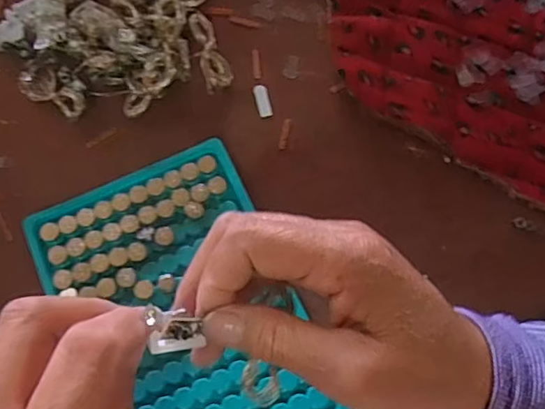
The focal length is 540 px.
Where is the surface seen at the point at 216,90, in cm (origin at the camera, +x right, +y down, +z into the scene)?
(-3.8, -7.7, 36.9)

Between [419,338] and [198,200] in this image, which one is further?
[198,200]

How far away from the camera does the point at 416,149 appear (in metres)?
0.36

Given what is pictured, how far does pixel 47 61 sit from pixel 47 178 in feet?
0.27

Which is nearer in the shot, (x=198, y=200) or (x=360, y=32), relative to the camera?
(x=198, y=200)

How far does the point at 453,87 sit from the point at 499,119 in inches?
1.43

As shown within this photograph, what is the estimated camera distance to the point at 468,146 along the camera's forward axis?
1.161ft

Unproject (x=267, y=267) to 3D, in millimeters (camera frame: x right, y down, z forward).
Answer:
(-2, 24, 208)

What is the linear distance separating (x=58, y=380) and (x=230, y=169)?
19.0 centimetres

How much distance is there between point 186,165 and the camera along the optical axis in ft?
1.12

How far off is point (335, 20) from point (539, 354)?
251mm

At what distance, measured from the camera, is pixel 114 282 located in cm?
31.8

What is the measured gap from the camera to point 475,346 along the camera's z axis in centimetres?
21.9

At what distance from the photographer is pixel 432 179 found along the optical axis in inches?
13.96

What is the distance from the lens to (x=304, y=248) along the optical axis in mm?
204

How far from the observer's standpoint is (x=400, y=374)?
0.20 meters

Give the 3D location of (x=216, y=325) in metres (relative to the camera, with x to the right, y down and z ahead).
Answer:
(-0.023, 0.049, 0.219)

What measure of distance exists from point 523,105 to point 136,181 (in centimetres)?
26.0

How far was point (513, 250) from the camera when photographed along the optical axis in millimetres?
339

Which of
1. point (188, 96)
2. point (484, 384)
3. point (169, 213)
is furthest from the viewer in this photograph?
point (188, 96)

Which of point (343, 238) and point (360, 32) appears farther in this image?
point (360, 32)

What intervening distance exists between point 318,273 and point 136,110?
215mm

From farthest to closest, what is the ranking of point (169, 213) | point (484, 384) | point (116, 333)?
point (169, 213), point (484, 384), point (116, 333)
